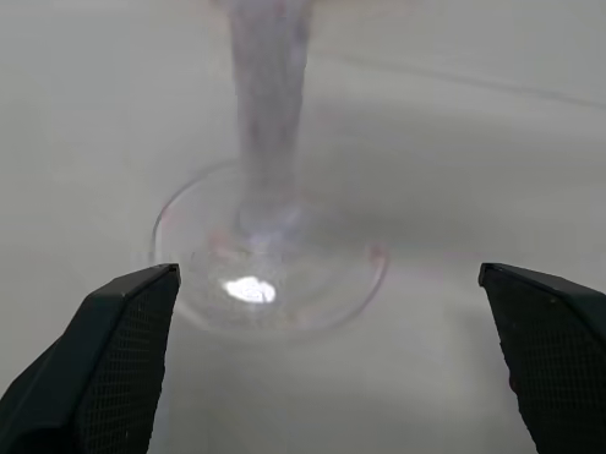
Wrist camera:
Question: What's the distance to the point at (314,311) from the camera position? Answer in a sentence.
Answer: The picture puts the point at (314,311) at a depth of 0.129 metres.

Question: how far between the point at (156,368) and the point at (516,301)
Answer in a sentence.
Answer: The direct distance between the point at (156,368) and the point at (516,301) works out to 0.067 metres.

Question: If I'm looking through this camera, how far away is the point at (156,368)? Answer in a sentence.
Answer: From where the picture was taken, the point at (156,368) is about 0.083 metres away.

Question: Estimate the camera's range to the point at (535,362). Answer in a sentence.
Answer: In this image, the depth of the point at (535,362) is roughly 0.083 metres.

